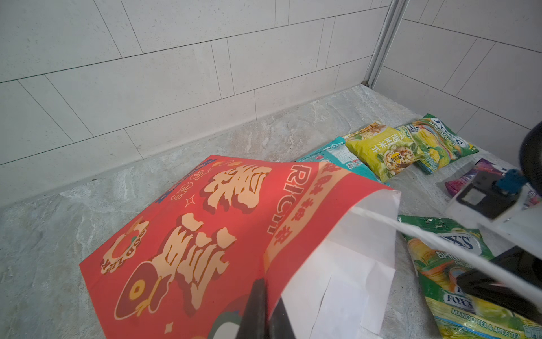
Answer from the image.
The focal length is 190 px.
**Question:** the depth at pixel (203, 106) (centimeters)?
**Answer:** 48.3

**Question:** How far is pixel (410, 80) from where the picture was taken (centimeters)?
**Answer:** 63.4

**Question:** Give me the range from the camera to pixel (319, 91). [centimeters]
**Answer:** 62.1

